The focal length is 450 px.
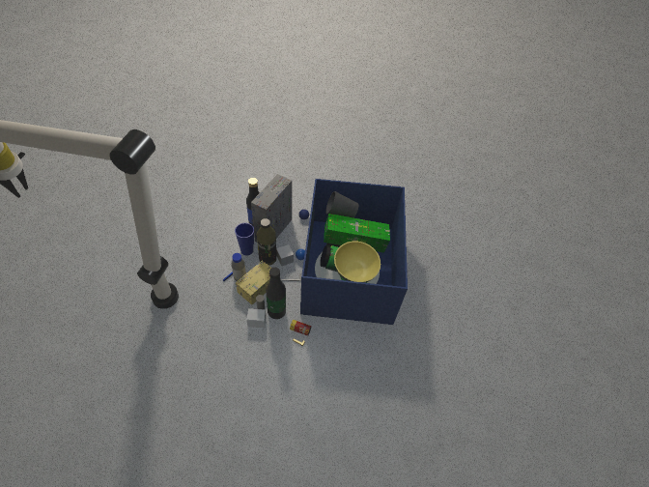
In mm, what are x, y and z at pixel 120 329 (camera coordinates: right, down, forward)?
(-640, 268, 1370)

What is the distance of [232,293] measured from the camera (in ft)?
4.833

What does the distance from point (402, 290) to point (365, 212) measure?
427 millimetres

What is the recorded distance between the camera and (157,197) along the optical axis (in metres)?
1.709

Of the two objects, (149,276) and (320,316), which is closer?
(149,276)

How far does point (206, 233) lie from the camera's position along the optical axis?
1.618 meters

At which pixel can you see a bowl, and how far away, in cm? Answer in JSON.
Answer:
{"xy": [356, 262], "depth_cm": 139.2}

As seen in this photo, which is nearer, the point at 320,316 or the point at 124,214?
the point at 320,316

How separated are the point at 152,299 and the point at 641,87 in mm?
2541

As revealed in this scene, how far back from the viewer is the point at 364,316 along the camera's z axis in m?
1.413

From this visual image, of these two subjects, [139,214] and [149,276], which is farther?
[149,276]

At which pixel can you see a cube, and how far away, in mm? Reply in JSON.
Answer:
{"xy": [285, 255], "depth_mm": 1523}

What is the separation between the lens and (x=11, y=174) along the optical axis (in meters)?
1.087

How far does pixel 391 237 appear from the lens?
1650 mm

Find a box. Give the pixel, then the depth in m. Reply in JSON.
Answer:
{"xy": [356, 231], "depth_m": 1.439}

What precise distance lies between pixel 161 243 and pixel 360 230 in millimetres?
715

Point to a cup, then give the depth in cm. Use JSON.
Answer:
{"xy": [245, 242], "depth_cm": 149.5}

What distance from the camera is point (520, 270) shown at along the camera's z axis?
160.2 centimetres

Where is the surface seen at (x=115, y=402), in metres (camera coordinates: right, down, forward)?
(-0.591, 0.449, 1.236)

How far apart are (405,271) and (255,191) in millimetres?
562

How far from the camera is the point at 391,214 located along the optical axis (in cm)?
161.6
